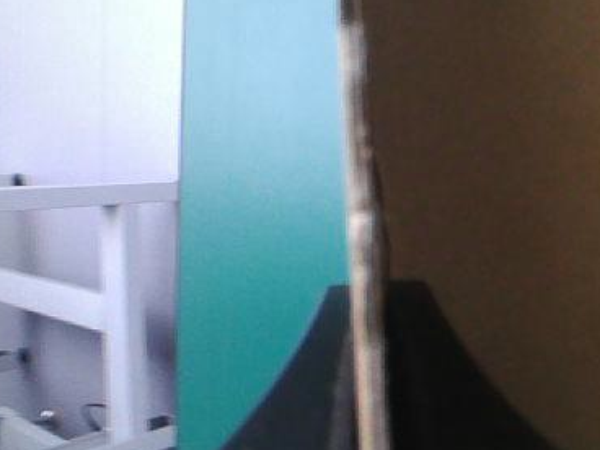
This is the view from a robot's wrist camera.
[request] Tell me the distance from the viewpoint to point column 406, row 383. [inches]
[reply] 4
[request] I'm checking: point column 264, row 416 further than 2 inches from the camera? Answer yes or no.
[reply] yes
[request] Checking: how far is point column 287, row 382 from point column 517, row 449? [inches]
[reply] 1
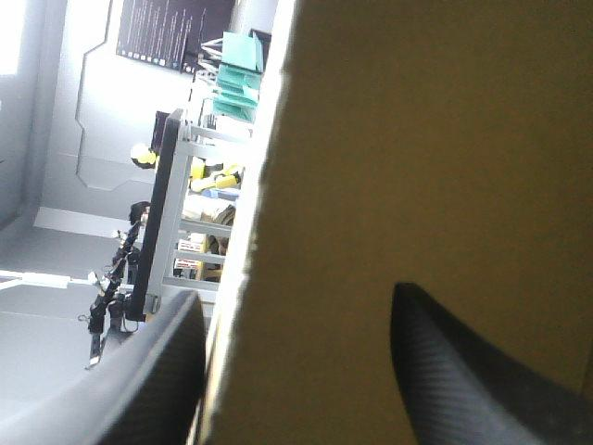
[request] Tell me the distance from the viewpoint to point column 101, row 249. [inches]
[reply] 167
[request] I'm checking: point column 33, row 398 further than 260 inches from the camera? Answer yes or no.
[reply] no
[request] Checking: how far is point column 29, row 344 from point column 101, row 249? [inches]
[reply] 45
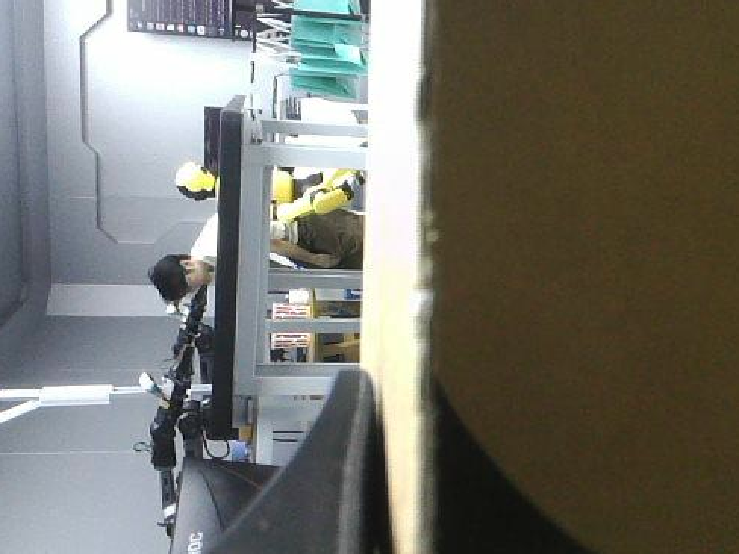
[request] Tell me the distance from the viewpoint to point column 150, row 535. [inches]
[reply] 131
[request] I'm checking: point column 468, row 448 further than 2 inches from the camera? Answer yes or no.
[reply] yes
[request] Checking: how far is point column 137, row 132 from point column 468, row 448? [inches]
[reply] 181
